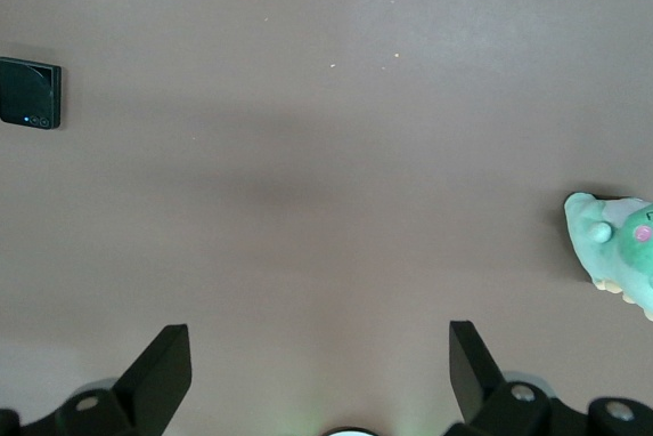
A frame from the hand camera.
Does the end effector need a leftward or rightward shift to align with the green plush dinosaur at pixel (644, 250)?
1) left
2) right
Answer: 2
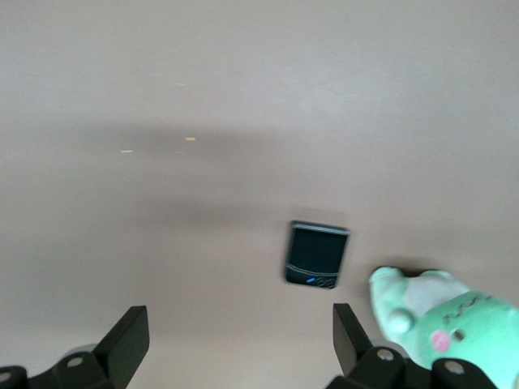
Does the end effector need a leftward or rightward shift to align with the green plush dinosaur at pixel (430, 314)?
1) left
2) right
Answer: 2
